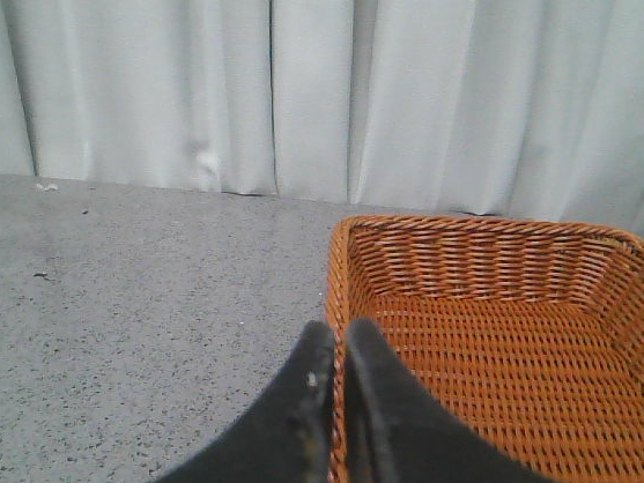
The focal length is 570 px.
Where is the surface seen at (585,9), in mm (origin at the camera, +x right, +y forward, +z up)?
(255, 543, 224)

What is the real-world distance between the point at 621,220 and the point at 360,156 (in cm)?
29.2

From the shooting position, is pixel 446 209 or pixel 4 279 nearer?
pixel 4 279

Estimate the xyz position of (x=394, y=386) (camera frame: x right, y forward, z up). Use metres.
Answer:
(0.011, 0.083, -0.021)

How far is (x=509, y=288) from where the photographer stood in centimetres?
45.3

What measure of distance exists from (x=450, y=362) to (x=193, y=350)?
17.5 cm

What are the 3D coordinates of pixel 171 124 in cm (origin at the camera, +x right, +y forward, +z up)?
(-16.3, 62.2, 12.8)

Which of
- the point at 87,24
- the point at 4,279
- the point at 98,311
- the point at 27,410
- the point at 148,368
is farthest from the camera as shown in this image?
the point at 87,24

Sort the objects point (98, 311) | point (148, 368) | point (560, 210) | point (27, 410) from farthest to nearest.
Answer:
1. point (560, 210)
2. point (98, 311)
3. point (148, 368)
4. point (27, 410)

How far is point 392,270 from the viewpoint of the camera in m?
0.452

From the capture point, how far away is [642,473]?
11.91 inches

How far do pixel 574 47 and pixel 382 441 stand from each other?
0.592m

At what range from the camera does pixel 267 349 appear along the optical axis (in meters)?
0.404

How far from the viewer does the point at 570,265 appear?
449mm

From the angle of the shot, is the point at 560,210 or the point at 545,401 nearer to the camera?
the point at 545,401

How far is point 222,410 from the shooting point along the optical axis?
34.9 centimetres

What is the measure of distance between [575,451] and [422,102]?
0.372m

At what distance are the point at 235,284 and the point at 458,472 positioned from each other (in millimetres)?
428

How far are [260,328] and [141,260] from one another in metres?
0.149

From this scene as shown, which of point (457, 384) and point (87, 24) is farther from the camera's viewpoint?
point (87, 24)

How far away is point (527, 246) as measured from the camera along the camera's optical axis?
44.9 cm

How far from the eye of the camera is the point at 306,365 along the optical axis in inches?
3.55

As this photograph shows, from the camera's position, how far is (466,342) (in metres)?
0.398
